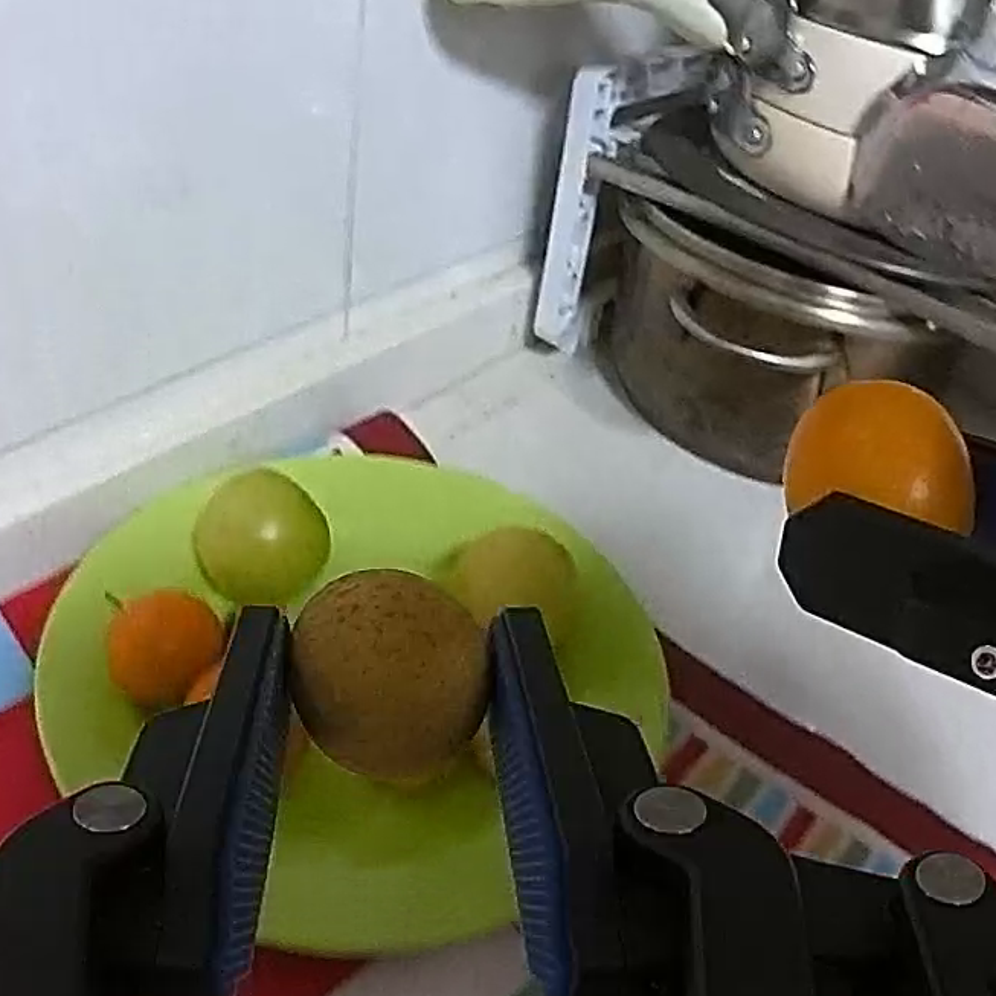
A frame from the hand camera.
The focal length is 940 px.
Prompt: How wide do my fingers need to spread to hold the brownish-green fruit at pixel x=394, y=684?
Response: 2.3 centimeters.

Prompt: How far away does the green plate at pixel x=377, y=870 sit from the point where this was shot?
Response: 25.9 centimeters.

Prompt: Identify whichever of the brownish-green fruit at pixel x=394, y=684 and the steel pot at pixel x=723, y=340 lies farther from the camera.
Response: The steel pot.

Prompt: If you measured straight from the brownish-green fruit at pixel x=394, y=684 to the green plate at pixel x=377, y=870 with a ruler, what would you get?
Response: 19.0 centimeters.

